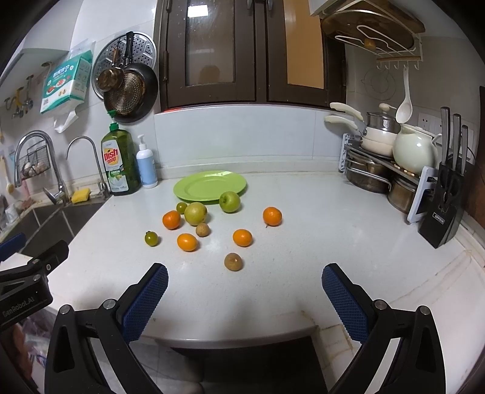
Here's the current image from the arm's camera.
quick q: the dish soap bottle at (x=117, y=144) or the green apple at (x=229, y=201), which is smaller in real life?
=> green apple
in this photo, which way does the green apple have to slide to end up at the dish soap bottle: right or left?
=> left
To get to the dish soap bottle, must the green plate at (x=208, y=185) move right or left in the picture?
=> left
